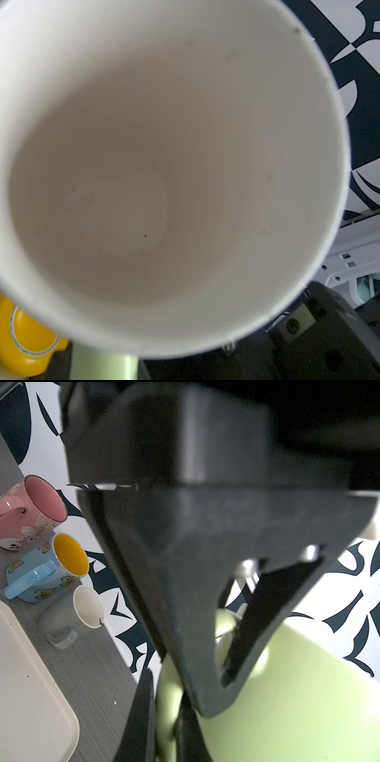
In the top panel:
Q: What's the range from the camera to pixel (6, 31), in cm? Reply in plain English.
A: The distance between the lens and pixel (6, 31) is 5.9 cm.
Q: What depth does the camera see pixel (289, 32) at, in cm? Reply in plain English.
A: From the lens, pixel (289, 32) is about 7.8 cm away.
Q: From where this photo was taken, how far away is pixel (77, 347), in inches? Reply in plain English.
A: The distance from the camera to pixel (77, 347) is 2.8 in.
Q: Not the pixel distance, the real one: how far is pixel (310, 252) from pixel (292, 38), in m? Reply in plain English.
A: The estimated distance from pixel (292, 38) to pixel (310, 252) is 0.041 m.
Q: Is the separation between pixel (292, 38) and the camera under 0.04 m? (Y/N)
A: N
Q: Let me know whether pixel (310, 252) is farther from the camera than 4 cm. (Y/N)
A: Y
